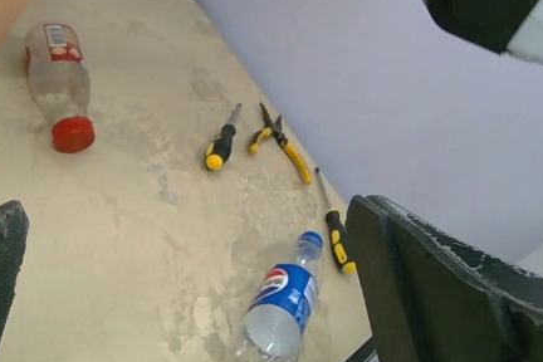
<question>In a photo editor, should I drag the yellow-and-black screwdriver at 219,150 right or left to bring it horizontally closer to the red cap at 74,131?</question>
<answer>Left</answer>
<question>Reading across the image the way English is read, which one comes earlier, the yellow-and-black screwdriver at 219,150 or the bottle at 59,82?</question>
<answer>The bottle</answer>
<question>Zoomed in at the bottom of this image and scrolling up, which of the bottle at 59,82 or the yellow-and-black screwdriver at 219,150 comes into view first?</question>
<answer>The yellow-and-black screwdriver</answer>
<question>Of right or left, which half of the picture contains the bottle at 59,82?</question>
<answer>Left</answer>
